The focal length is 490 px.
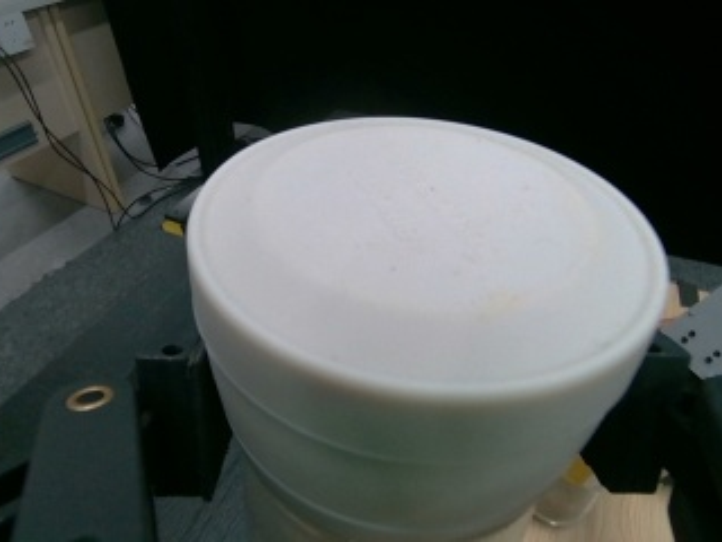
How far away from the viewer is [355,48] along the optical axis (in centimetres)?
119.0

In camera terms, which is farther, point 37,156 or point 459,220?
point 37,156

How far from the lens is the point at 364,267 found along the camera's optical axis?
0.217 feet

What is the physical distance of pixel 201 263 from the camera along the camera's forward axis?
0.064m

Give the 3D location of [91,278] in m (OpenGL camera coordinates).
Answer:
(-0.864, -0.025, -1.521)

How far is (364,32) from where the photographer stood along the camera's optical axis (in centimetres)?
115.4

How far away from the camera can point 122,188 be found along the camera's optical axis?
6.117ft

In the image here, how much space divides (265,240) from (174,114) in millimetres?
1653

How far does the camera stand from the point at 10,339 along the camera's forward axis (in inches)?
52.14

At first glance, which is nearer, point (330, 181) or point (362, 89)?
point (330, 181)

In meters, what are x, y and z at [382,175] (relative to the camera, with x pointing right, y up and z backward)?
(0.003, 0.016, -0.081)

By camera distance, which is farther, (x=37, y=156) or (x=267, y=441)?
(x=37, y=156)

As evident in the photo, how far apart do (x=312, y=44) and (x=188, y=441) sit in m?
1.327

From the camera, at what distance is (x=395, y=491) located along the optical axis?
6.3 centimetres

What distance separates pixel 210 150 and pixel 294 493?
5.285ft

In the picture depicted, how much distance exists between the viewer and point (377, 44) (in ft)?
3.779

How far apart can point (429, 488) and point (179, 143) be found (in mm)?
1716

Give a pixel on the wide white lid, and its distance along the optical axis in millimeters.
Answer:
[423, 328], 60 millimeters
